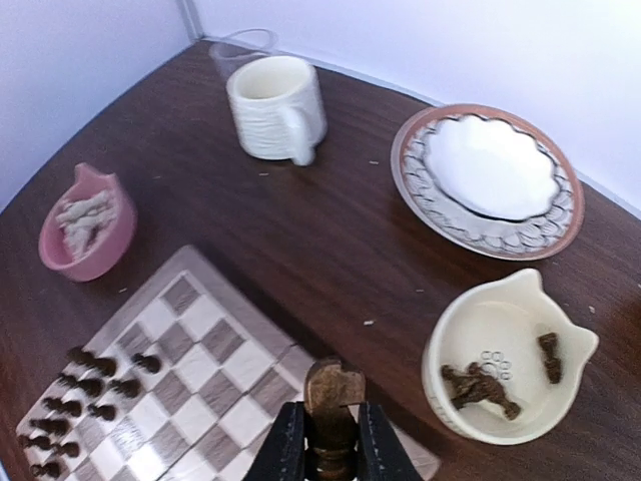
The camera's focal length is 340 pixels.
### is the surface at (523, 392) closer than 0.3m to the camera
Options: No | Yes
Yes

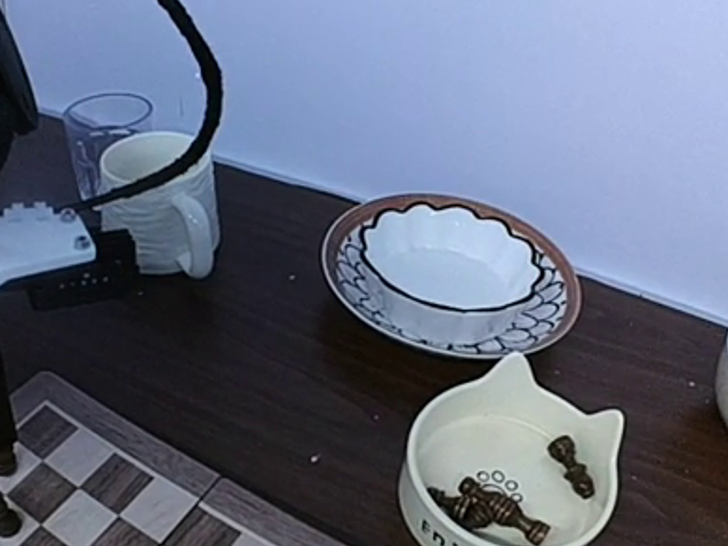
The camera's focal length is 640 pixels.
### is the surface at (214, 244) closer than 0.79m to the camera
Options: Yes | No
Yes

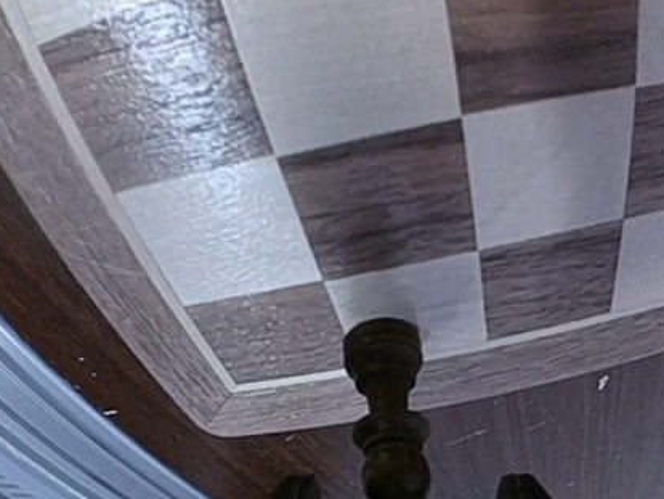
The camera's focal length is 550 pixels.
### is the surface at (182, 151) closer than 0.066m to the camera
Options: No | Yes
No

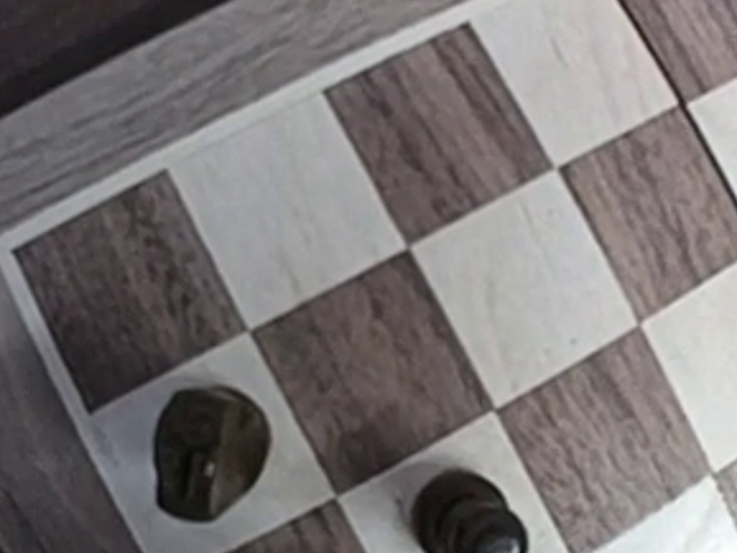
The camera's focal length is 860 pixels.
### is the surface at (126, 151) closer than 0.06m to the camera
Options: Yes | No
No

